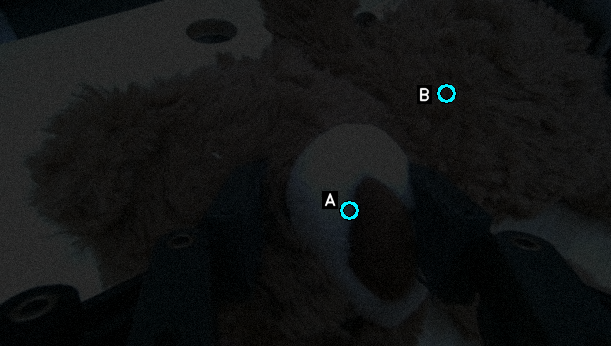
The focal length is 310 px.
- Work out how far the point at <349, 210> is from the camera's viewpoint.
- Roughly 9.2 centimetres.
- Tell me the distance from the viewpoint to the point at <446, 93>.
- Roughly 15.3 centimetres.
